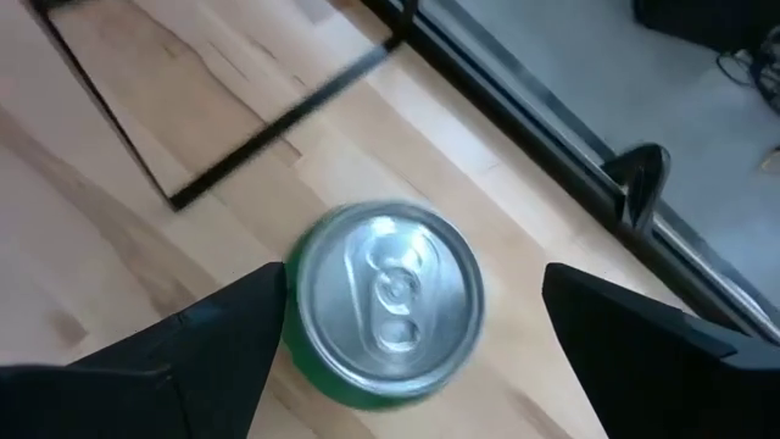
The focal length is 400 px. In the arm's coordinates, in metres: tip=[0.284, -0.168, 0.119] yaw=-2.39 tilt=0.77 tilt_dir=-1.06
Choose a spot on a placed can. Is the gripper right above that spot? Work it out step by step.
Placed can: pixel (383, 322)
Spot straight below the gripper: (422, 284)
Offset right in the image ~ -0.012 m
Offset up in the image ~ -0.011 m
Image right, in the arm's axes = (cos(yaw), sin(yaw)) = (cos(-2.39), sin(-2.39)) = (-0.731, -0.683)
Image up, in the arm's axes = (-sin(yaw), cos(yaw)) = (0.683, -0.731)
Move = offset right * image right + offset up * image up = -0.012 * (-0.731, -0.683) + (-0.011) * (0.683, -0.731) = (0.001, 0.016) m
New position = tip + move = (0.284, -0.168) + (0.001, 0.016) = (0.285, -0.152) m
Distance to move = sqrt(0.001**2 + 0.016**2) = 0.016 m
Lined up (within 0.02 m)? 0.016 < 0.02, so yes
